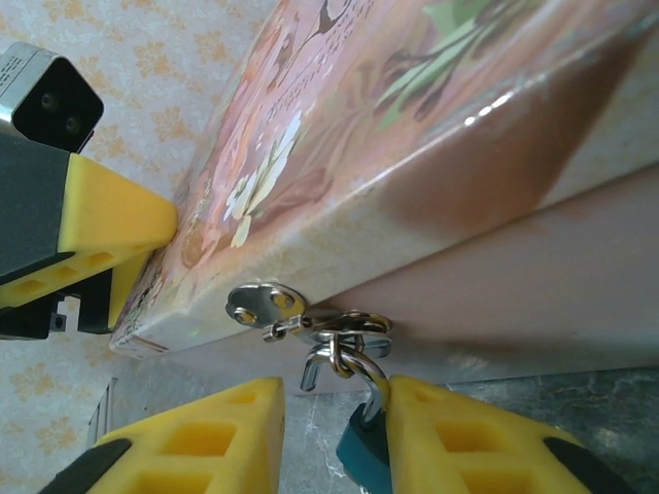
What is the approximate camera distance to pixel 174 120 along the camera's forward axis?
2.047ft

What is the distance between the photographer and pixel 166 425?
6.9cm

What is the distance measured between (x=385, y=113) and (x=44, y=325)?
0.662ft

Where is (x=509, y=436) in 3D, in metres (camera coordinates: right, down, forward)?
(0.029, 0.031, 0.065)

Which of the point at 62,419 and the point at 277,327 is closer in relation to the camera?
the point at 277,327

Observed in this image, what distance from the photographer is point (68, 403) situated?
600 millimetres

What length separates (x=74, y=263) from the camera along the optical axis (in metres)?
0.132

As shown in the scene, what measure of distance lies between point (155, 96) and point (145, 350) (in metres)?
0.579

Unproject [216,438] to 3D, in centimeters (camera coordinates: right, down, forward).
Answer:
(-2.1, 3.6, 7.3)

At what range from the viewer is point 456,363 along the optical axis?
0.341ft

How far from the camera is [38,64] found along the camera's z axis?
0.600 feet

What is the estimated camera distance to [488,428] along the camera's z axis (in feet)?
0.230

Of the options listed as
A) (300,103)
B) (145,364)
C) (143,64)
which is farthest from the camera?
(143,64)

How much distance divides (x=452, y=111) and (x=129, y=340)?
127 millimetres

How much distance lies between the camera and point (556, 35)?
0.114 ft

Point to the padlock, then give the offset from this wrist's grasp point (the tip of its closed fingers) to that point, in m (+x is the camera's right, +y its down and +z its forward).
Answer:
(360, 453), offset (0.006, 0.013, -0.001)

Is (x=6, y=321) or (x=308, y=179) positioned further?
(x=6, y=321)
